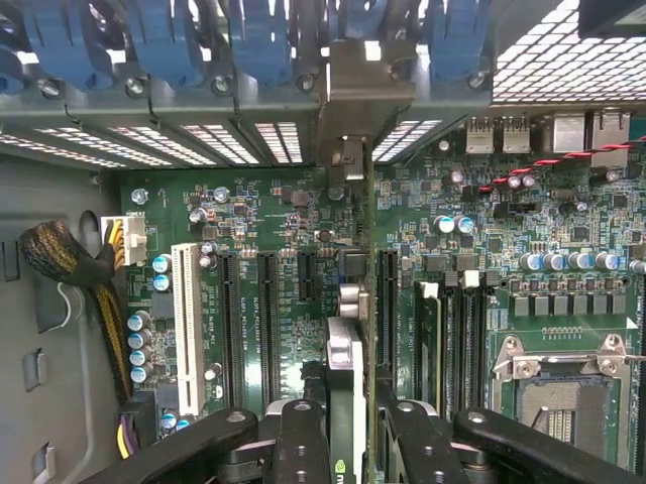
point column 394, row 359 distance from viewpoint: 8 inches.
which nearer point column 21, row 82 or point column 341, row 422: Point column 21, row 82.
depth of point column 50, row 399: 6 inches.
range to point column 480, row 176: 8 inches.
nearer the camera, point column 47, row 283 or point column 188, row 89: Point column 188, row 89.
